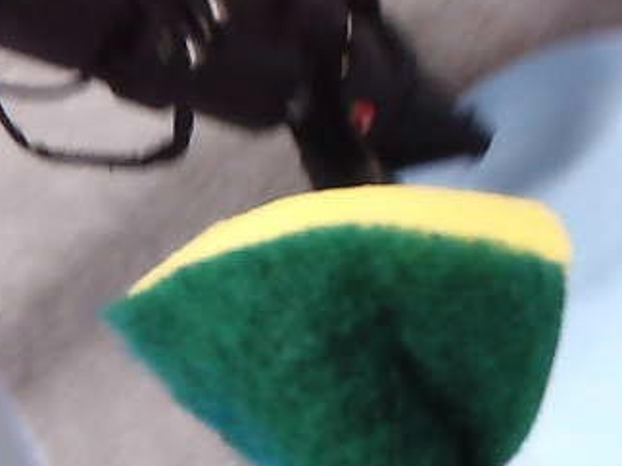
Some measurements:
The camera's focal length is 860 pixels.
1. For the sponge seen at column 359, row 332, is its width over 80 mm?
nope
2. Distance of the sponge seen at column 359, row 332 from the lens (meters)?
~0.092 m
